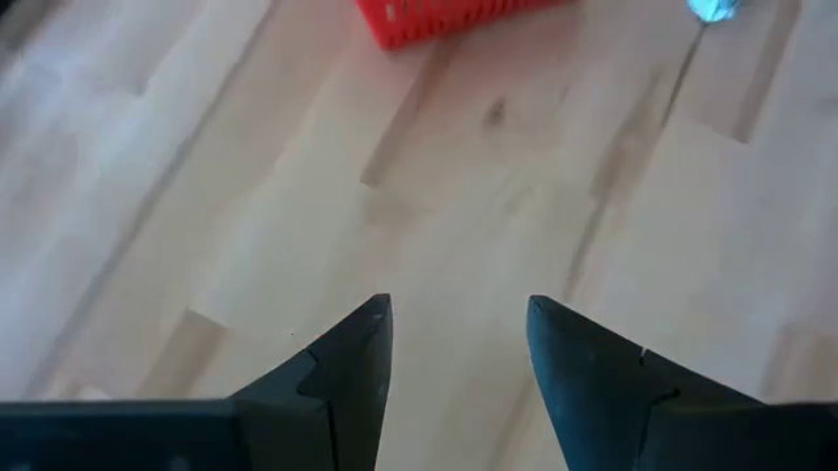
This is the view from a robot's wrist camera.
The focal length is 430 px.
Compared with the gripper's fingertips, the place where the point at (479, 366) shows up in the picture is lower.
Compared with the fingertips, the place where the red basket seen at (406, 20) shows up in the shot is higher.
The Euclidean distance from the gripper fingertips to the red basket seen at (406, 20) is 16 centimeters.
